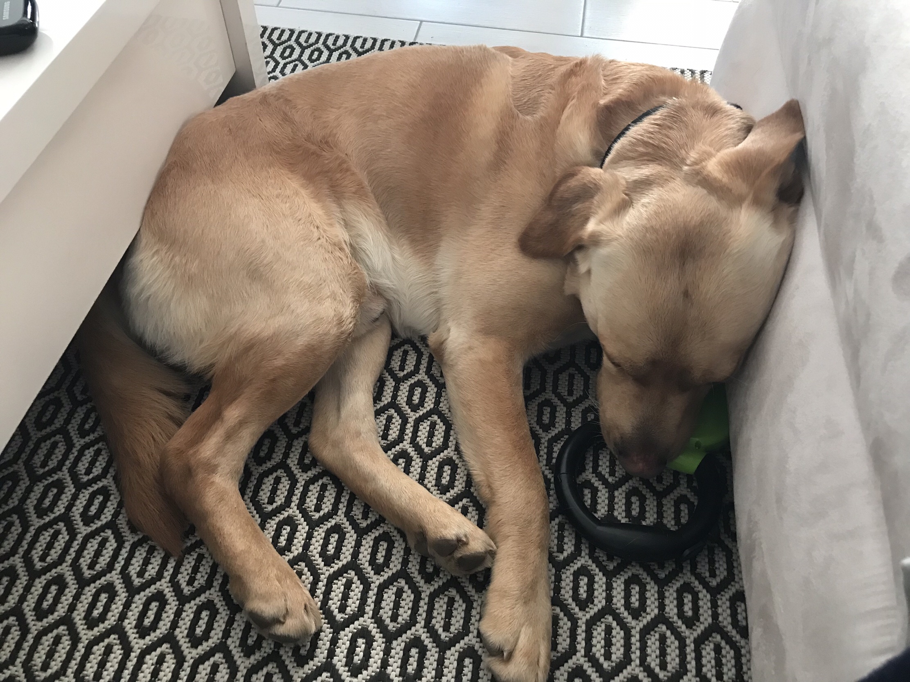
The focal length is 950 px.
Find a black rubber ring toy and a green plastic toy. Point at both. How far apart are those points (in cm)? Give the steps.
Black rubber ring toy: at (634, 532), depth ~ 79.6 cm
Green plastic toy: at (706, 431), depth ~ 84.6 cm
Gap across the image ~ 10.8 cm
Depth gap = 84.6 - 79.6 = 5.0 cm
Total distance = sqrt(gap across the image**2 + depth gap**2) = sqrt(10.8**2 + 5.0**2) = 11.9 cm
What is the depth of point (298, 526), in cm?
83.1
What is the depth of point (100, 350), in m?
0.840
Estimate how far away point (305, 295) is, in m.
0.836
